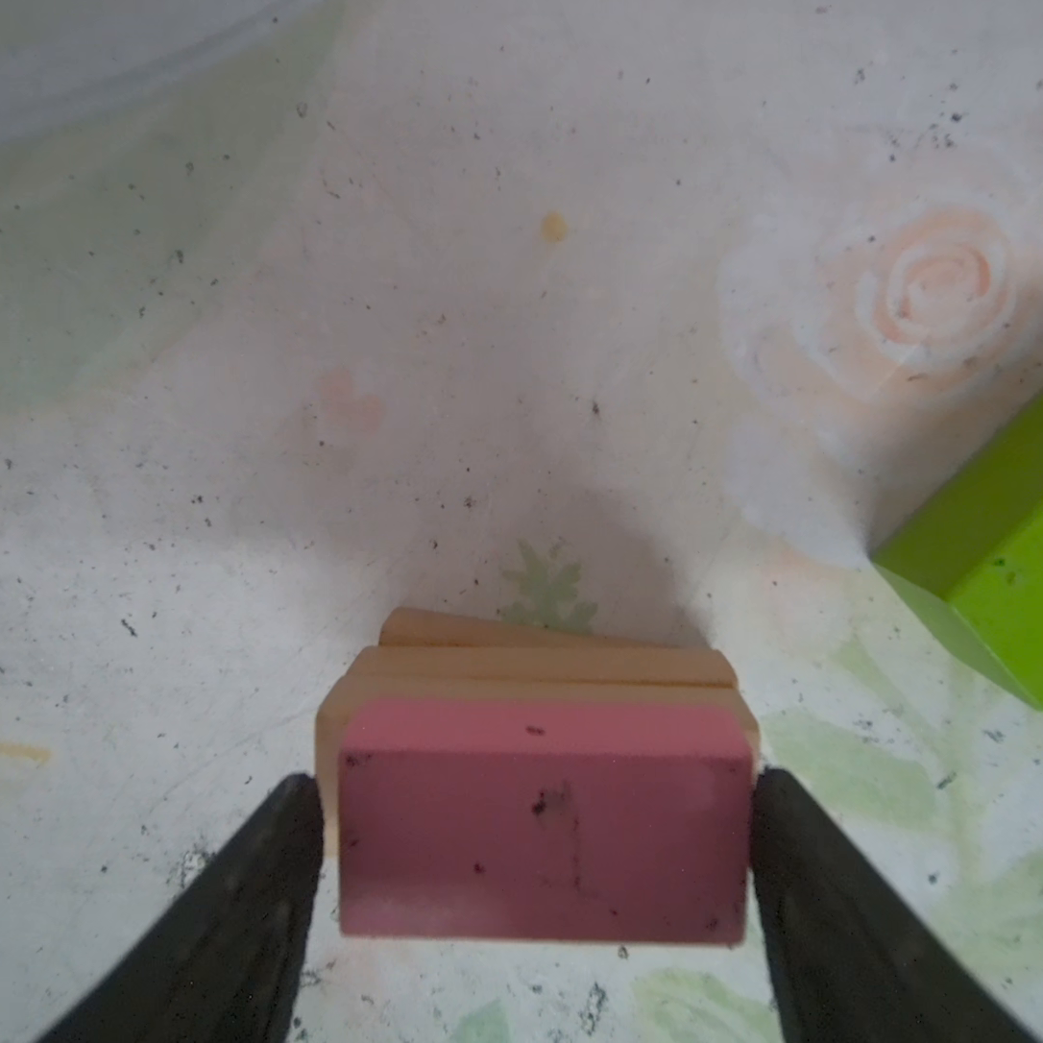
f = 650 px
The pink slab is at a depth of 9.4 cm.
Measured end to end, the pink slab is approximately 5.9 cm.
